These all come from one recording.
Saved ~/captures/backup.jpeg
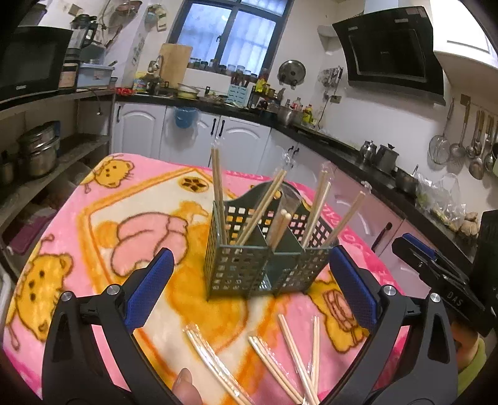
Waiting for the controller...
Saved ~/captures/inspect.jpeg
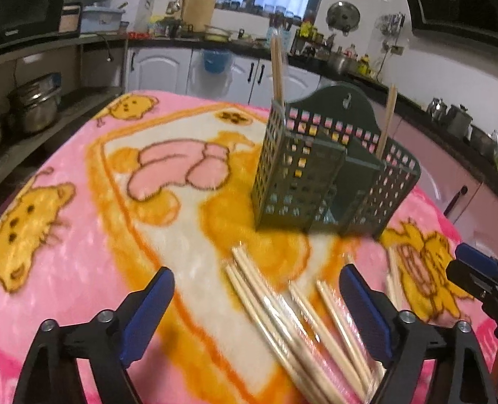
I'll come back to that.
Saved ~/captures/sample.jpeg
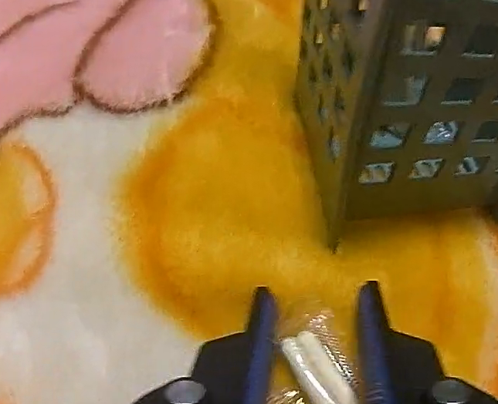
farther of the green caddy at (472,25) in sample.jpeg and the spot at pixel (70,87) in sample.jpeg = The spot at pixel (70,87) in sample.jpeg
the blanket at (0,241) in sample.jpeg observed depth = 13.4 centimeters
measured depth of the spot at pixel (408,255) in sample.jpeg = 13.3 centimeters
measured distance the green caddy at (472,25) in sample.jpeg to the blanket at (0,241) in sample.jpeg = 14.0 centimeters
